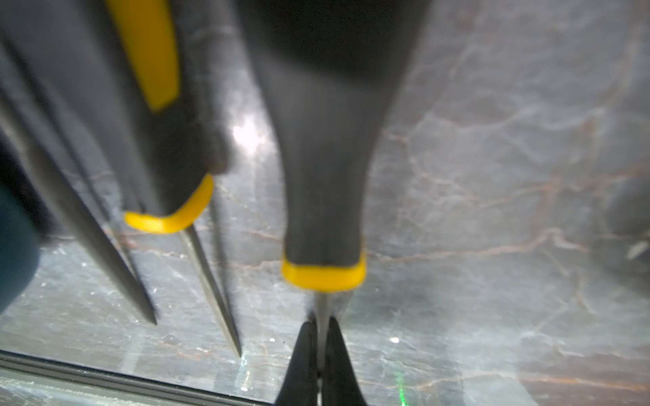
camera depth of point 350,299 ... 8.3cm
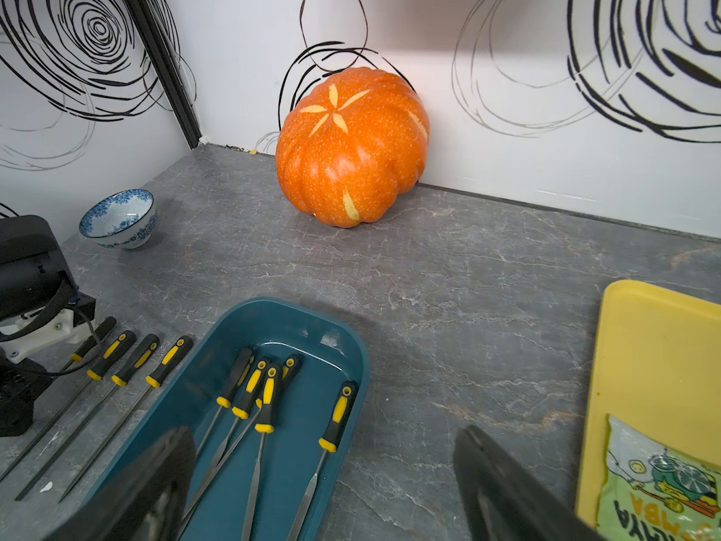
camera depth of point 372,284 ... 40.6cm
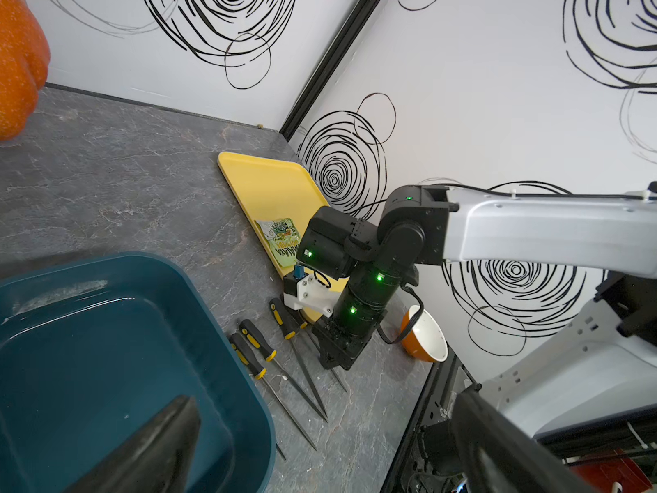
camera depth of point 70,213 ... 32.3cm
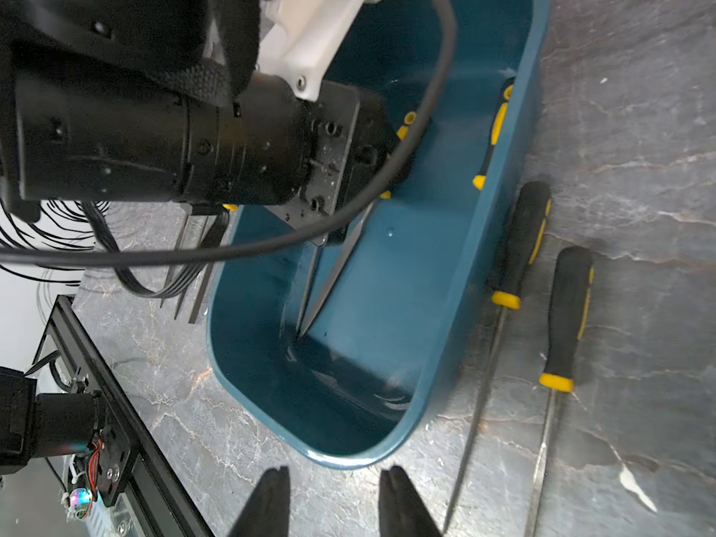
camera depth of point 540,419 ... 17.9cm
